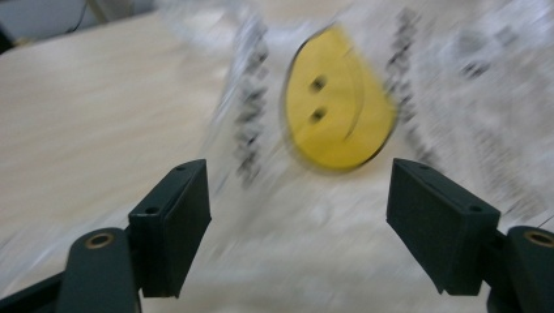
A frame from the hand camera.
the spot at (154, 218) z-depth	66 mm
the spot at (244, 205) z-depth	169 mm
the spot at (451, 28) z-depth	252 mm
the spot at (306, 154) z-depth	186 mm
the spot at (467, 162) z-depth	172 mm
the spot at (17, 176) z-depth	199 mm
